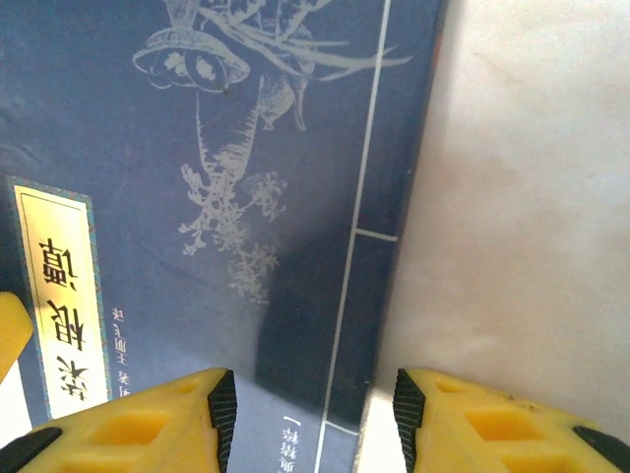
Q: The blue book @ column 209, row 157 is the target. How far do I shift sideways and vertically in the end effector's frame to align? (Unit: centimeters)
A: 2.6 centimeters left, then 5.0 centimeters up
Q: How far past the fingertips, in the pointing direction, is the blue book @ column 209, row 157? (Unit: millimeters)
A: Around 23 millimeters
